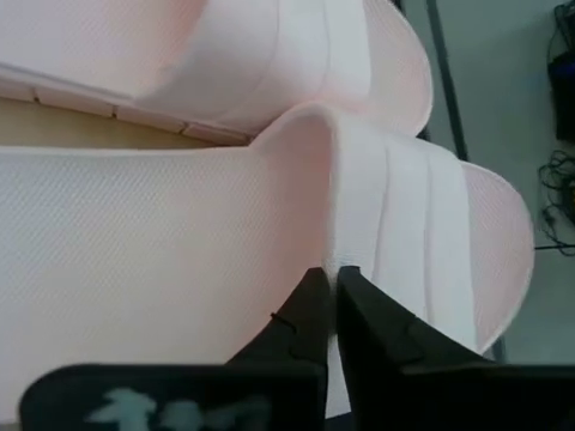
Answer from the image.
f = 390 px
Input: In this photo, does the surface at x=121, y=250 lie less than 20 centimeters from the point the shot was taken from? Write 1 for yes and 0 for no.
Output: 1
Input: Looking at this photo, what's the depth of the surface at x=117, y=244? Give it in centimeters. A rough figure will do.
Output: approximately 12 centimeters
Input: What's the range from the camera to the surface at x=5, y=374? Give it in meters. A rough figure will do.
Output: approximately 0.10 meters
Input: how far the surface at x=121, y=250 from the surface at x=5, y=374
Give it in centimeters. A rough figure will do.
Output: approximately 4 centimeters
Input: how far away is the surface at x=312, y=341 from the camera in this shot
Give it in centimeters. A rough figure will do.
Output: approximately 6 centimeters
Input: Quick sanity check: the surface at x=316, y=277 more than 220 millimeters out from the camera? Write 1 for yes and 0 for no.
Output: 0
